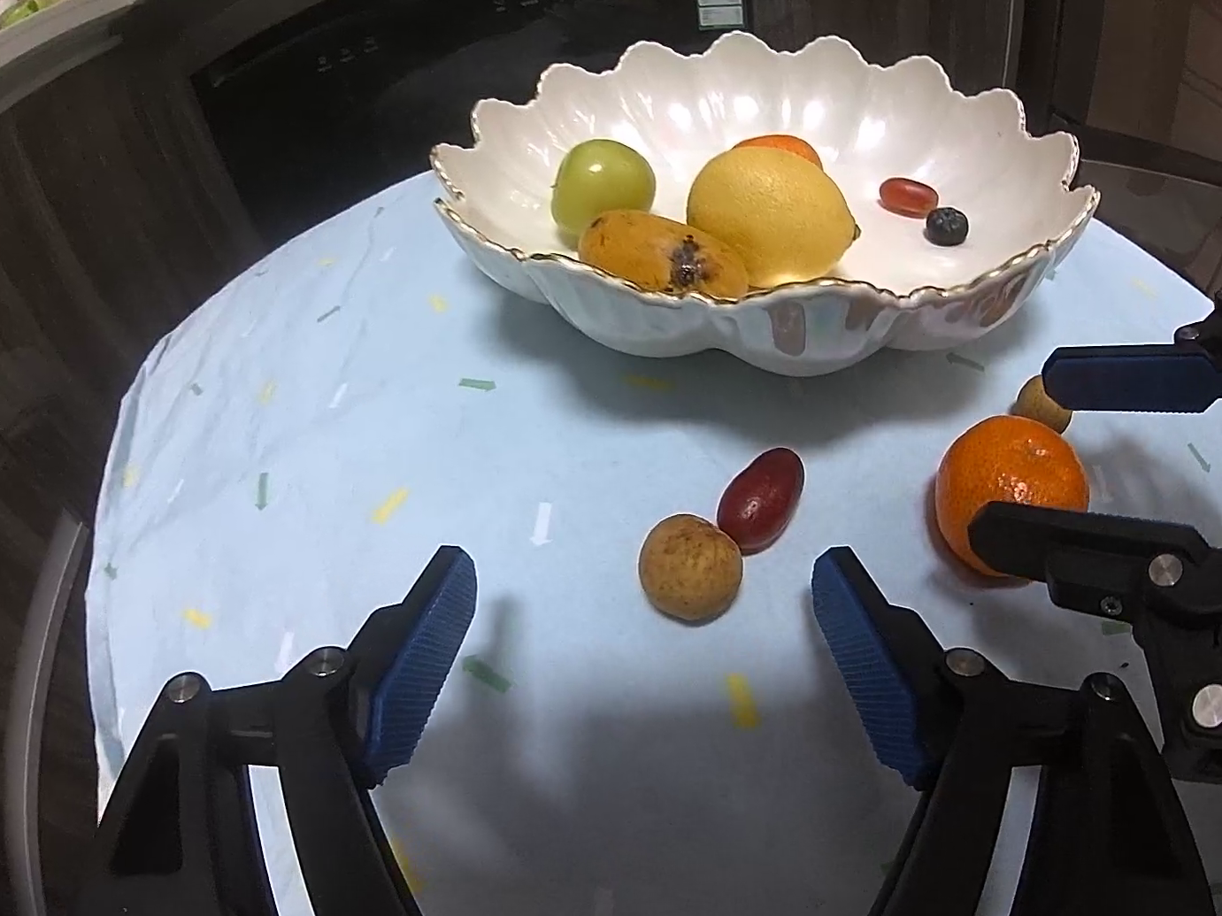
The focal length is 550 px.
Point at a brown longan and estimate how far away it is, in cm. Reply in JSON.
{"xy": [691, 577], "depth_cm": 12.4}
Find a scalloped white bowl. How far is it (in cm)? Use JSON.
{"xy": [782, 339], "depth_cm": 13.0}
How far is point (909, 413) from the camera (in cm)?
16.8
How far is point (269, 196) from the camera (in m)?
0.49
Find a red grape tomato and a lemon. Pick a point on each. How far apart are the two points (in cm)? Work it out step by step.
Red grape tomato: at (761, 497), depth ≈ 14.1 cm
Lemon: at (768, 215), depth ≈ 17.1 cm
Offset in the image plane ≈ 8.9 cm
Depth offset = 17.1 - 14.1 = 3.0 cm
Straight-line distance = √(offset in the image plane² + depth offset²) = √(8.9² + 3.0²) = 9.4 cm
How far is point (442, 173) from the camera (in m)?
0.20
